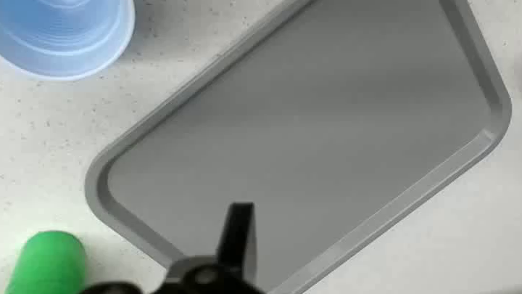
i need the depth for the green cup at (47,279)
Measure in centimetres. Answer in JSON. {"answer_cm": 45.4}
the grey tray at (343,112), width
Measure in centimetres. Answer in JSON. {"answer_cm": 41.1}
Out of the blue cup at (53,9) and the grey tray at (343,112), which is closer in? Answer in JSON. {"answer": "blue cup"}
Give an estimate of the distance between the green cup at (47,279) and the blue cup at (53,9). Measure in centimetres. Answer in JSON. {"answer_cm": 22.5}
